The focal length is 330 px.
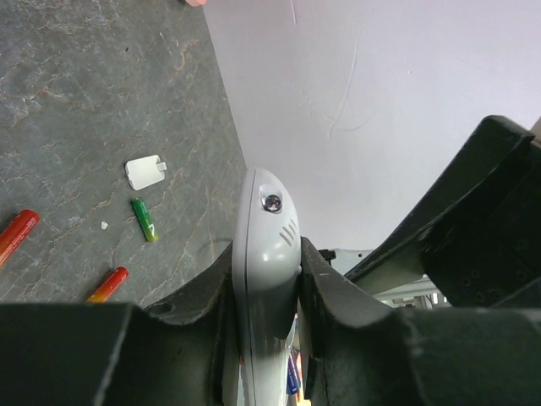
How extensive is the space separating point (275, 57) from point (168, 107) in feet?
1.110

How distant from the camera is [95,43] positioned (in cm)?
29.3

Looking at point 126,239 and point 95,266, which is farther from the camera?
point 126,239

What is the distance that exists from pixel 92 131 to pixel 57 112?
0.034 m

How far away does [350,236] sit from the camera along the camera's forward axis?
0.794 meters

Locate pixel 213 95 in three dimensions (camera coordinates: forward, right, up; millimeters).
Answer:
(591, -111, 194)

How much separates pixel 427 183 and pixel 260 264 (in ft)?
2.382

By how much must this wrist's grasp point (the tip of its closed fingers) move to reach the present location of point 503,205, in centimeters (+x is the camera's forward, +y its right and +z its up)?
(1.2, 11.4, 1.9)

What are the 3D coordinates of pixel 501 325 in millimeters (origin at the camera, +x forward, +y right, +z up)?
(33, 23, -12)

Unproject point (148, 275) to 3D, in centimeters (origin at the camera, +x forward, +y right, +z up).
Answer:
(30.6, -11.8, -6.6)

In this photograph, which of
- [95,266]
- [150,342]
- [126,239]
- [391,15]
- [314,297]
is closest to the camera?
[150,342]

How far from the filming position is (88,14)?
291mm

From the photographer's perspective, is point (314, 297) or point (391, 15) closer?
point (314, 297)

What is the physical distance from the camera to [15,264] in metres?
0.187

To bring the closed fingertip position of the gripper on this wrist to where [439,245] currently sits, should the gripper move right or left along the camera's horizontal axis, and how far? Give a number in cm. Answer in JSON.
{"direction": "right", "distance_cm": 8.9}

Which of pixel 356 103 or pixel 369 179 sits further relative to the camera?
pixel 369 179

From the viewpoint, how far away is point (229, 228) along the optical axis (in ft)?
1.778

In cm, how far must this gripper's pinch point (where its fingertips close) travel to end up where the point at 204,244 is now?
30.2

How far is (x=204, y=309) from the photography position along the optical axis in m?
0.074

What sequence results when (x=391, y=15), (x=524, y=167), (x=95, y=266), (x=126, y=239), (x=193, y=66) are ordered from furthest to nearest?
(x=391, y=15), (x=193, y=66), (x=126, y=239), (x=95, y=266), (x=524, y=167)

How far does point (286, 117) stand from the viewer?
2.314 feet

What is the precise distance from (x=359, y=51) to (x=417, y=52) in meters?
0.111

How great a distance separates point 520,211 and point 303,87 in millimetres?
583

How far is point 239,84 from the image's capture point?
68.9cm

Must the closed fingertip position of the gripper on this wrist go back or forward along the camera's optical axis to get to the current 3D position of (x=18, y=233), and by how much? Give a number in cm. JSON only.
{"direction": "forward", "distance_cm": 3.3}

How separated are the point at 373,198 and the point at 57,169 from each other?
0.645 m

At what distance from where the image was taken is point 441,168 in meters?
0.715
